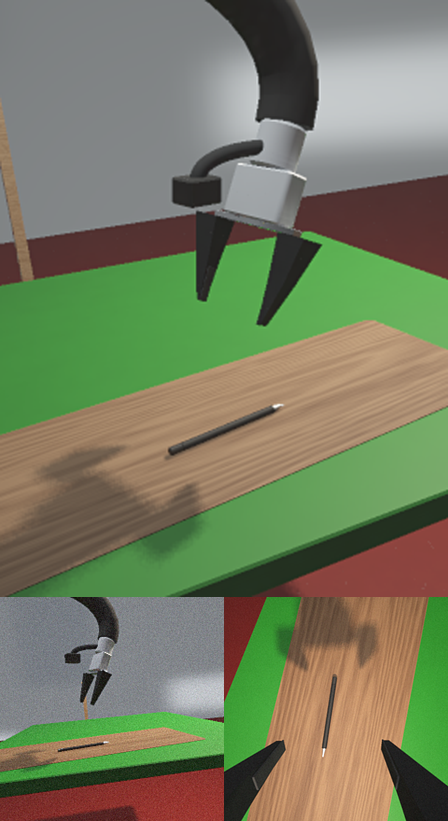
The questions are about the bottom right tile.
The pen at (329, 714) lies at roughly 214 millimetres from the camera.
distance from the surface at (302, 815) to the surface at (359, 809) is roughly 94 millimetres
The estimated depth of the surface at (327, 646) from the camera is 227 millimetres.
Measured point to point, the pen at (329, 714) and the surface at (420, 710) are 165 millimetres apart.
